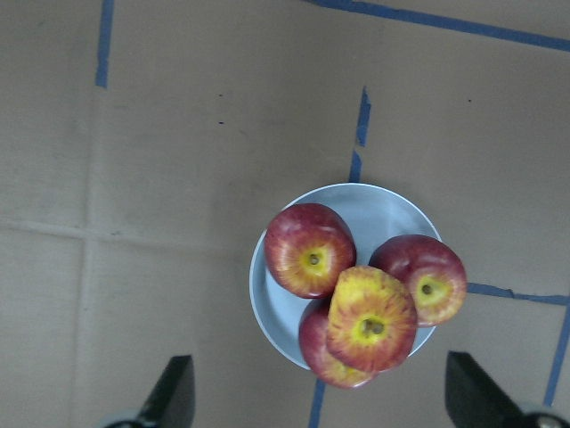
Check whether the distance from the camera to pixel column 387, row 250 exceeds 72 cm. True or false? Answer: false
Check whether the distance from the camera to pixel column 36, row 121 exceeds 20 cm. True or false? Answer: true
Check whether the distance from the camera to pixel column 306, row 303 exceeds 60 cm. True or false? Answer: false
